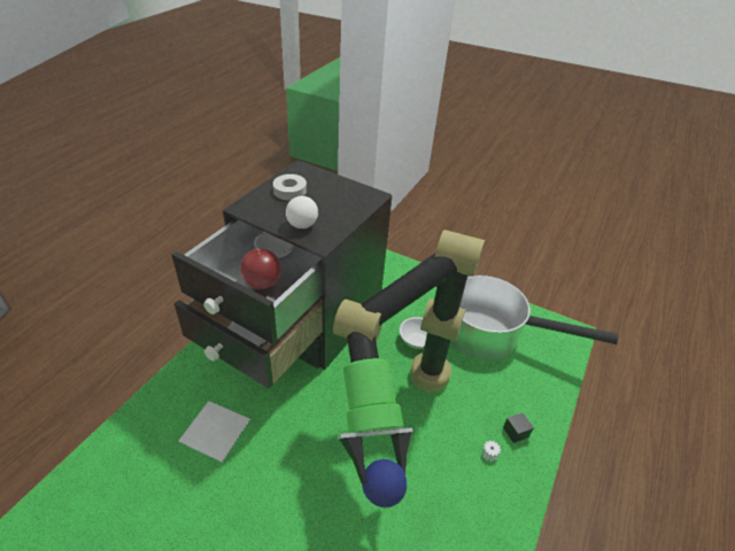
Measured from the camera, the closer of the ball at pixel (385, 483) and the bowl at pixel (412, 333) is the ball.
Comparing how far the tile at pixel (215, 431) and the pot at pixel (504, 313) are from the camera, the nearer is the tile.
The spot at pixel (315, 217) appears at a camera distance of 86.9 cm.
